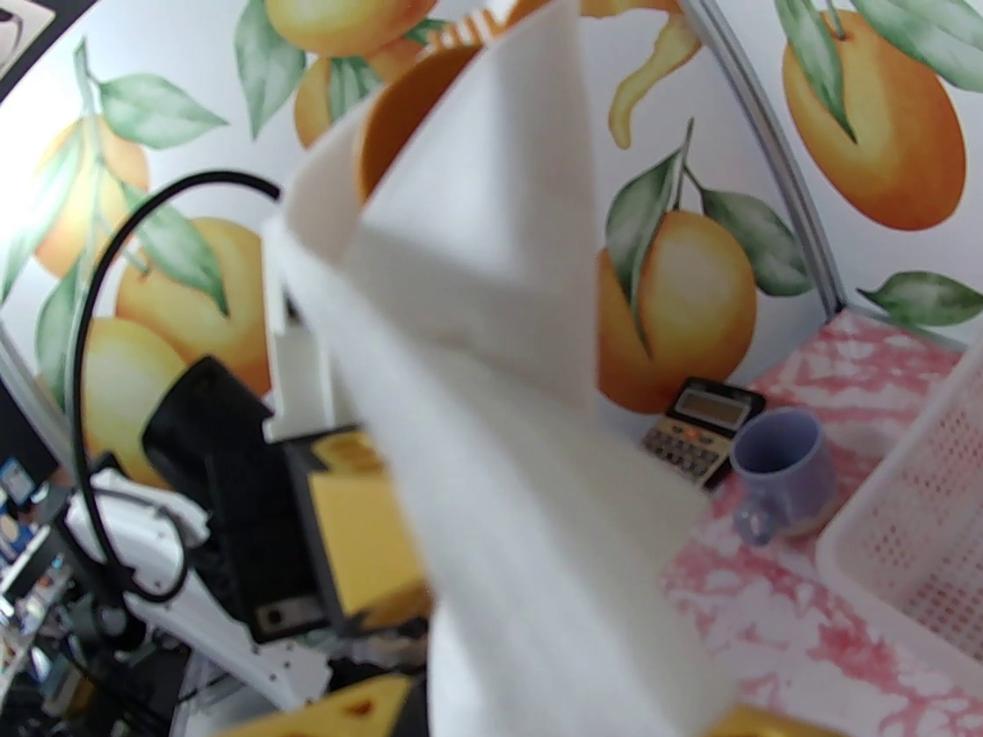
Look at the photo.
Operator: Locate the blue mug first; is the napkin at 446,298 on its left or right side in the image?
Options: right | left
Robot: left
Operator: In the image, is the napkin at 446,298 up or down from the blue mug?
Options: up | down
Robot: up
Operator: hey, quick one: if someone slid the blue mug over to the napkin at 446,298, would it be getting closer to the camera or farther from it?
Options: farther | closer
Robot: closer
